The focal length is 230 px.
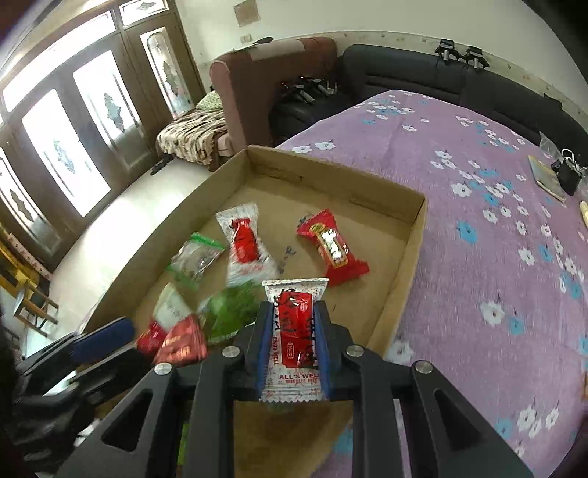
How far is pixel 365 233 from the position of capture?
192mm

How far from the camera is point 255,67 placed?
88.6 cm

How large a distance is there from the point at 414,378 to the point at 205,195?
0.232 m

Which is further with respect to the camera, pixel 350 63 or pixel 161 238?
pixel 350 63

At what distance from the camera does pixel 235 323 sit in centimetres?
12.9

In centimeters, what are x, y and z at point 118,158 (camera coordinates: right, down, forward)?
(-207.1, -107.4, 191.7)

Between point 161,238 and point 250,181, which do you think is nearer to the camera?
point 161,238

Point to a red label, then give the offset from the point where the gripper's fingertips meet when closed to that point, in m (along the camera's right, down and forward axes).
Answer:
(294, 320), offset (0.000, -0.001, -0.019)

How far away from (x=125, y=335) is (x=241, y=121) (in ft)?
3.974

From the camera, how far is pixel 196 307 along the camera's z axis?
171 millimetres

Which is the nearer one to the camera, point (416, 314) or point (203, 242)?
point (416, 314)

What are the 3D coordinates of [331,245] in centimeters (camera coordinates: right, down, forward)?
(2.9, -0.3, 16.8)

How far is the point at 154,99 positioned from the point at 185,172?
1274 mm

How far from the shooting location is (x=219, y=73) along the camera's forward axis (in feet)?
2.793

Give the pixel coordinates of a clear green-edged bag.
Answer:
(195, 257)

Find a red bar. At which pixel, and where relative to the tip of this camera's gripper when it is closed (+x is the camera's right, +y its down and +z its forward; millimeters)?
(331, 250), offset (27, -35, 36)

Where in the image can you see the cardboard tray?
(412, 235)

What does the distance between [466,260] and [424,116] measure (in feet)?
1.145

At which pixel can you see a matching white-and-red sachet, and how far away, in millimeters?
(243, 239), 180 millimeters

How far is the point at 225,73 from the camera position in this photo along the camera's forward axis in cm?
83.8

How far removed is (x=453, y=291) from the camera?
149 millimetres

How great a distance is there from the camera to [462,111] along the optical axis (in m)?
0.354
